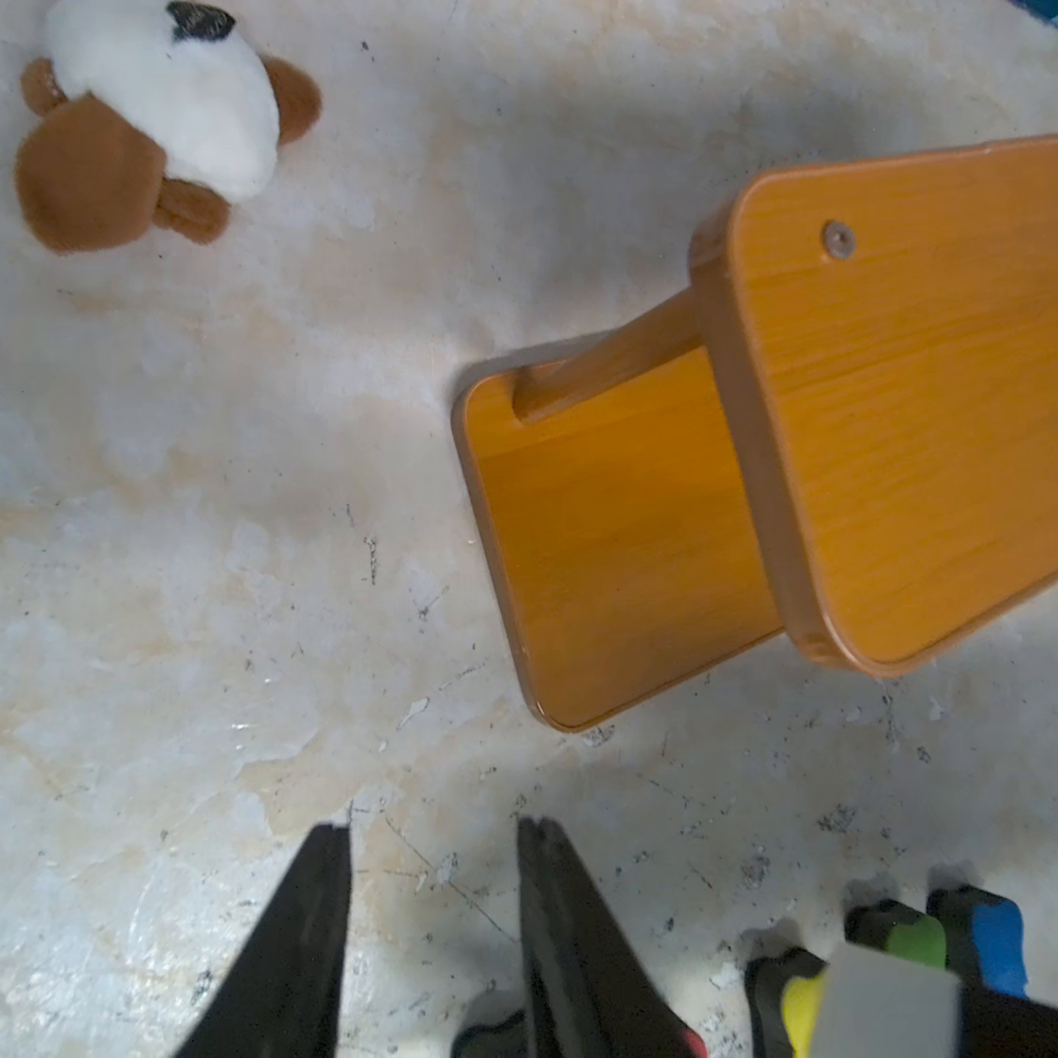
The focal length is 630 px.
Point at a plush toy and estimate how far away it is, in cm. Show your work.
Position in the image: (174, 114)
Edges: (46, 246), (223, 11)
Apparent size = √((223 - 46)² + (246 - 11)²) = 294 px
Physical size ≈ 9.2 cm
Distance = focal length × physical size / apparent size = 630 × 9.2 / 294 = 19.7 cm
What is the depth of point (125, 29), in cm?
19.4
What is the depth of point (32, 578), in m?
0.20
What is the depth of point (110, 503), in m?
0.21
